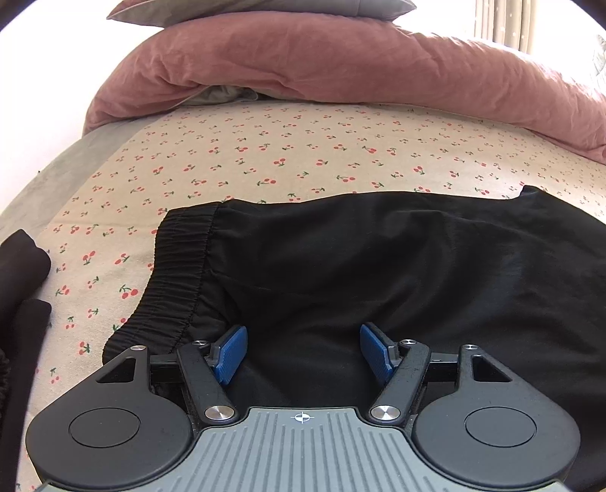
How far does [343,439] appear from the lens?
51 millimetres

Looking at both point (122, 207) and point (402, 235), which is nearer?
point (402, 235)

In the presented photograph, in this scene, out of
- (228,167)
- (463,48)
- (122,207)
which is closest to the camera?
(122,207)

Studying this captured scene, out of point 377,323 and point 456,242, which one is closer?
point 377,323

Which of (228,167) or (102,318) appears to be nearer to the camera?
(102,318)

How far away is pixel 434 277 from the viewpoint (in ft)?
0.555

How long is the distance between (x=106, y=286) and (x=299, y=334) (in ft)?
0.534

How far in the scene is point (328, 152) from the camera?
31.7cm

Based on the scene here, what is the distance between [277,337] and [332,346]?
0.101 ft

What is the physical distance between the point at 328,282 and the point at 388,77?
16.36 inches

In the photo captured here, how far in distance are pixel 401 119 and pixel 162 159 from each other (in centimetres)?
37.6

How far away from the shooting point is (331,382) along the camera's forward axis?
0.130 meters

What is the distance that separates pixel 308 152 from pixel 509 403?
31.6cm

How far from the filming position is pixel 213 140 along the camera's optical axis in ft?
1.159

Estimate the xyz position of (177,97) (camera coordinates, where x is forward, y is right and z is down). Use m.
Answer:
(0.460, -0.255, -0.332)

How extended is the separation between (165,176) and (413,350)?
0.326 meters

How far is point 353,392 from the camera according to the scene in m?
0.125

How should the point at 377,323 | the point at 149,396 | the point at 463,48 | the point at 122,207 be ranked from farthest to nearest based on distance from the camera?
the point at 463,48 → the point at 122,207 → the point at 377,323 → the point at 149,396

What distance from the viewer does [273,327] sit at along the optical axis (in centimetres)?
15.7

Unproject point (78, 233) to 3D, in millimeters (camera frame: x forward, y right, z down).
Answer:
(234, -244, -31)

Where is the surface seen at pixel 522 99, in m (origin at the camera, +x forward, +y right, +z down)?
(0.377, 0.449, -0.336)

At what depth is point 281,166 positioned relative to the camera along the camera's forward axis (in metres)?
0.297

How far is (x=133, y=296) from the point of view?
0.184m
